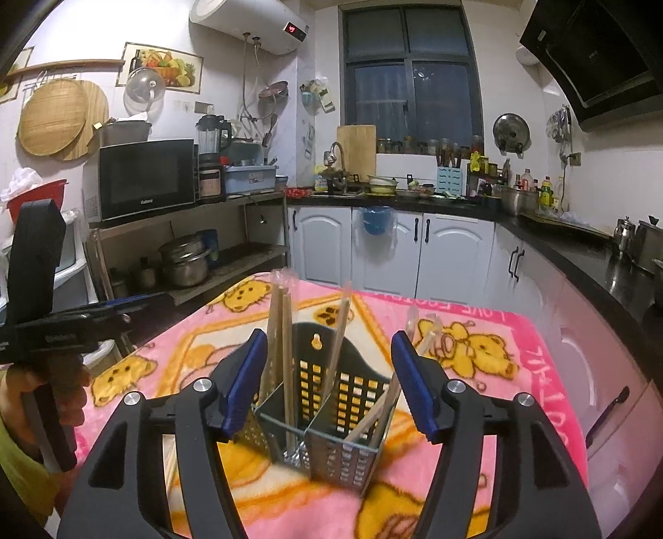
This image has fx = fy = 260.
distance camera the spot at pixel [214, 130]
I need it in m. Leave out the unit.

1.004

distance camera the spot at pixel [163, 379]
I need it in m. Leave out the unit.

0.339

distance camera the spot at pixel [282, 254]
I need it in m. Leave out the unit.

1.675

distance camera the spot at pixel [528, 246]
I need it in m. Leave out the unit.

0.676

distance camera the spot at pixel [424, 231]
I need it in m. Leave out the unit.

1.304

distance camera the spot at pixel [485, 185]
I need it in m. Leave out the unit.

1.404

